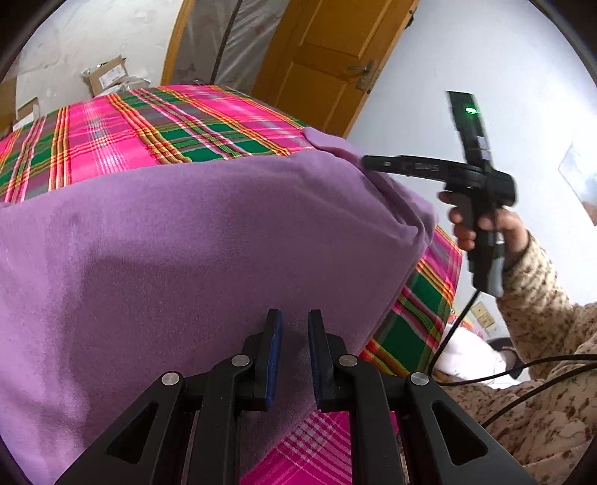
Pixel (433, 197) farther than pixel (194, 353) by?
999 mm

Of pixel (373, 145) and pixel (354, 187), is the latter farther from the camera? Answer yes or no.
no

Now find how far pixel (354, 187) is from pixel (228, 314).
178 mm

